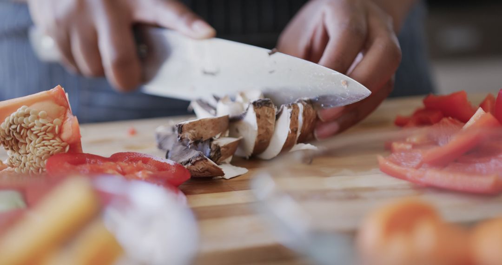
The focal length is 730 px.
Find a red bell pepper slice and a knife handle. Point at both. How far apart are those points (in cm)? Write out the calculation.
Red bell pepper slice: pixel (120, 167), depth ≈ 47.4 cm
Knife handle: pixel (52, 49), depth ≈ 72.2 cm
Offset in the image plane ≈ 15.4 cm
Depth offset = 72.2 - 47.4 = 24.8 cm
Distance = sqrt(offset in the image plane^2 + depth offset^2) = sqrt(15.4^2 + 24.8^2) = 29.2 cm
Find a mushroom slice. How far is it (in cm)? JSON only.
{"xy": [254, 127], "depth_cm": 51.2}
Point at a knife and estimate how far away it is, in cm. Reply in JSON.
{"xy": [227, 70], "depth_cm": 58.9}
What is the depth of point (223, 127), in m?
0.520
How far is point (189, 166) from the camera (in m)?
0.483
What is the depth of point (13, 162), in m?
0.482
